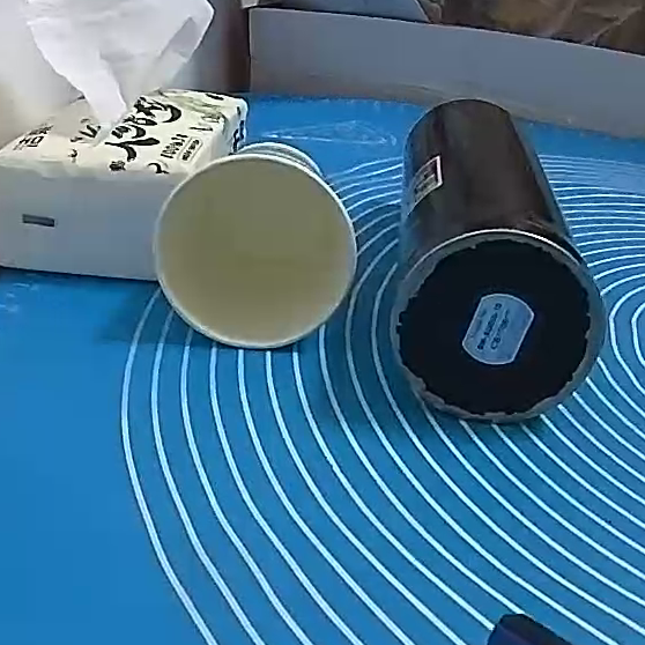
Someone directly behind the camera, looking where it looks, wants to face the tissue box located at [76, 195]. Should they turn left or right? Left.
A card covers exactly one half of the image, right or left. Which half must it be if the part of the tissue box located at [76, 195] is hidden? Left.
